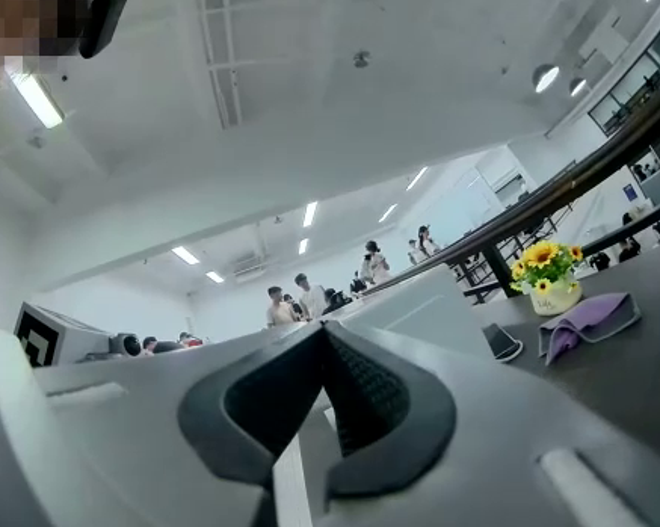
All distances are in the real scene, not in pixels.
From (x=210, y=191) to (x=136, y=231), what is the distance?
0.90 metres

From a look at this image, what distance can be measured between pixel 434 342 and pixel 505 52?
186.63 inches

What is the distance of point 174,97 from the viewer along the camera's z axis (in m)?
1.68

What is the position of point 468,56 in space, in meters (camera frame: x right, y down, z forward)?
(2.170, -3.016, 2.238)

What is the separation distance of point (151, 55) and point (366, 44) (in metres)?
2.34

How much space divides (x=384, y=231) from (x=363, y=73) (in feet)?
12.51

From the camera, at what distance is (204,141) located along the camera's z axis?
87.43 inches

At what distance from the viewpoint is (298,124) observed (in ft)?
8.05

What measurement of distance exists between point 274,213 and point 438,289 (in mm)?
2246

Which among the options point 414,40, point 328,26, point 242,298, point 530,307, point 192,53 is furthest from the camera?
point 242,298

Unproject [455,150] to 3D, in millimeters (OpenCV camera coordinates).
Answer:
(1905, -1625, 2875)

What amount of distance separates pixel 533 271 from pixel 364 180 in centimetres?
231.7

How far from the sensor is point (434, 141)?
2807mm

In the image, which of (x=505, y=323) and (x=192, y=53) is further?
(x=192, y=53)

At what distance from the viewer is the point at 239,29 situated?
4.478 feet

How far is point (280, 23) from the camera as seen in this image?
1.45 metres

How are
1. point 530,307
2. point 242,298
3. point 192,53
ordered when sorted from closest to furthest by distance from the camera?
point 530,307
point 192,53
point 242,298

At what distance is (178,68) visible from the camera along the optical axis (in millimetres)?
1412

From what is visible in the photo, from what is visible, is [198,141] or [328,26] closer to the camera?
[328,26]

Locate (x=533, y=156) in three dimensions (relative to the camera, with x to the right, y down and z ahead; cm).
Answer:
(456.1, -212.9, 366.2)

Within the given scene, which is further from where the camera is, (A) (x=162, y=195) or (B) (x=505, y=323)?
(A) (x=162, y=195)

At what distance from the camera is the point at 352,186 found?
2.51 meters

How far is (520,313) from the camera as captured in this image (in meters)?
0.55
